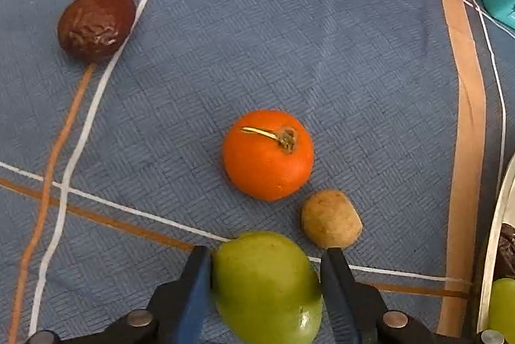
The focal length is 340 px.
(1) Rotate the picture so its left edge becomes the top. Is the green fruit at (264, 281) now above or below the small brown fruit at (95, 24)?
Solution: below
(2) A vertical line sweeps across the photo from left to right. Which does it reach last, the small brown fruit at (95, 24) or the green fruit at (264, 281)?
Solution: the green fruit
